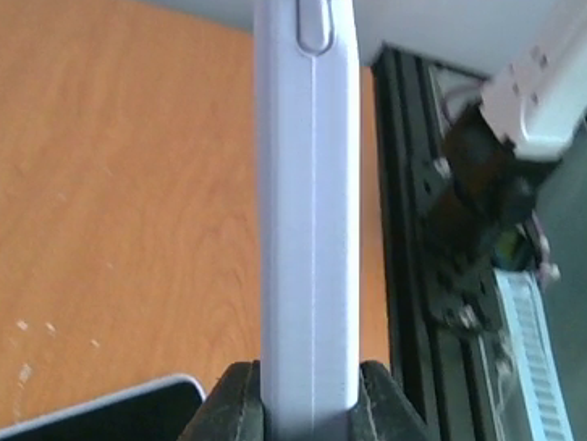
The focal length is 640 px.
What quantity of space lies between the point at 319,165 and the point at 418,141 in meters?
0.634

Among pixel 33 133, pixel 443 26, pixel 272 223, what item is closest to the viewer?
pixel 272 223

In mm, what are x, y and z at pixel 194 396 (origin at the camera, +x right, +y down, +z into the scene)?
(-65, 116, 427)

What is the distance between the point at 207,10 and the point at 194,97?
0.196 m

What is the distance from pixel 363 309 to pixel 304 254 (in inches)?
18.22

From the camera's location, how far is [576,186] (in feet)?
2.393

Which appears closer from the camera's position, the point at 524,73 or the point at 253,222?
the point at 524,73

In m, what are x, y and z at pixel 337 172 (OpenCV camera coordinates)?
(0.005, -0.006, 0.072)

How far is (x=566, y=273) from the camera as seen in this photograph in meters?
0.630

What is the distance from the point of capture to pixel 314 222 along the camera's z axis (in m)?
0.073

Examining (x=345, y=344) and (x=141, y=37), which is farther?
(x=141, y=37)

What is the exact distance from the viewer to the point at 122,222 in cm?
50.9

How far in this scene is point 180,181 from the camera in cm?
55.4

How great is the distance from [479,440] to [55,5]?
58.0 centimetres

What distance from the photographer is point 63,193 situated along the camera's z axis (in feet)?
1.667

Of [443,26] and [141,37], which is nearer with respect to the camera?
[141,37]

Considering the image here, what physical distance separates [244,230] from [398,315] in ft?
0.488

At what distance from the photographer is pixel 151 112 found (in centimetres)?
59.7

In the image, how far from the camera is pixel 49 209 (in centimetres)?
49.4

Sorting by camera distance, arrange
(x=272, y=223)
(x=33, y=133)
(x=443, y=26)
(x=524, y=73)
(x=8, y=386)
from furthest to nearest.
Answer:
(x=443, y=26) > (x=33, y=133) > (x=524, y=73) > (x=8, y=386) > (x=272, y=223)

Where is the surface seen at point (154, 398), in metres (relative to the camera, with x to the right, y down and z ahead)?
(-0.090, 0.115, 0.419)

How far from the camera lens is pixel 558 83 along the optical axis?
16.78 inches
